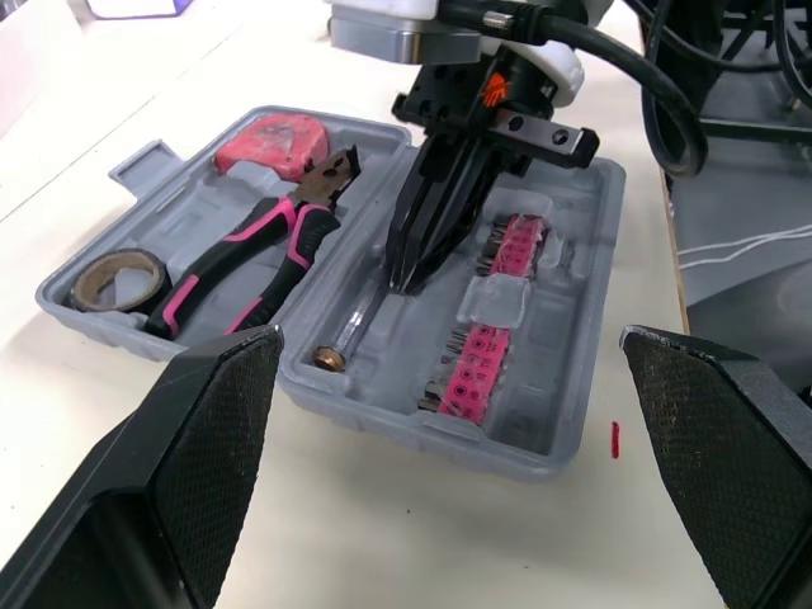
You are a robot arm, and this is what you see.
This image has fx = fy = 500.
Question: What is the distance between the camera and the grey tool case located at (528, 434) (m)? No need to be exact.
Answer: 0.19 m

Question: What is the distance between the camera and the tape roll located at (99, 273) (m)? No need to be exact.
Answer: 0.24 m

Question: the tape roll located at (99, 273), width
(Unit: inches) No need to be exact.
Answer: 2 in

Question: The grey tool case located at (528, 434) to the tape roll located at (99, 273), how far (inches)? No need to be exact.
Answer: 8 in

